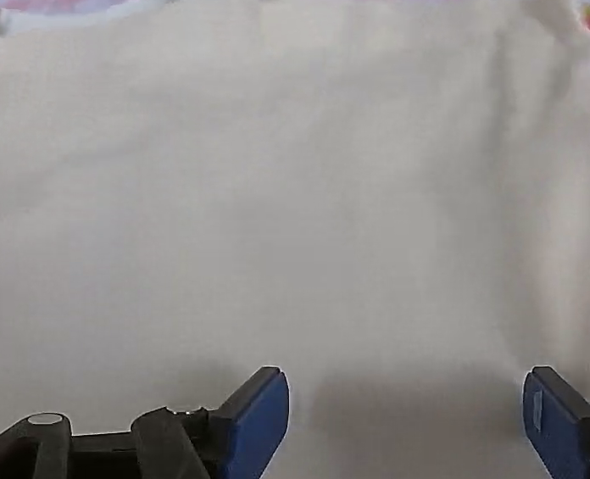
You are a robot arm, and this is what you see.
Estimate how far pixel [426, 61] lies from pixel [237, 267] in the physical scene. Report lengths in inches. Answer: 4.9in.
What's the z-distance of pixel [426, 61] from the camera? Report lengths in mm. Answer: 265mm.
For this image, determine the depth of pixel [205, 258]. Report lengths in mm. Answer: 225mm.
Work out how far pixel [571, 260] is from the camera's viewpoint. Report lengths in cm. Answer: 17.9cm.
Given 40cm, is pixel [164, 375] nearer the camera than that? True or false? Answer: True.
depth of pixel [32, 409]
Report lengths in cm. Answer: 20.1cm.
